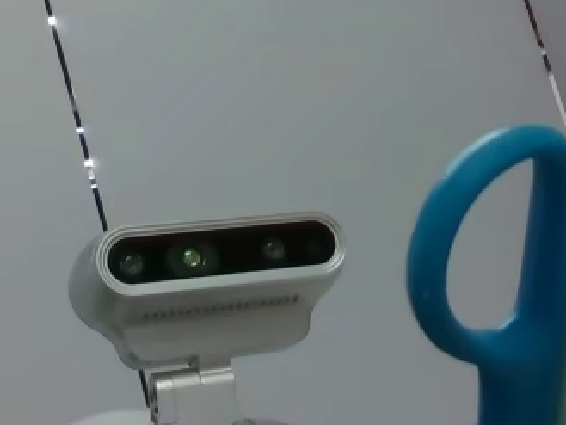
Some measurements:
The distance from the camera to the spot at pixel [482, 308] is 861 millimeters.
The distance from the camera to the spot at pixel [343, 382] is 836 millimeters.
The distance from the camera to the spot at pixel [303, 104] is 853 millimeters.
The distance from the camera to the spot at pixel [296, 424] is 827 millimeters.
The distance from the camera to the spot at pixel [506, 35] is 890 millimeters.
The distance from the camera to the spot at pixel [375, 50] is 869 millimeters.
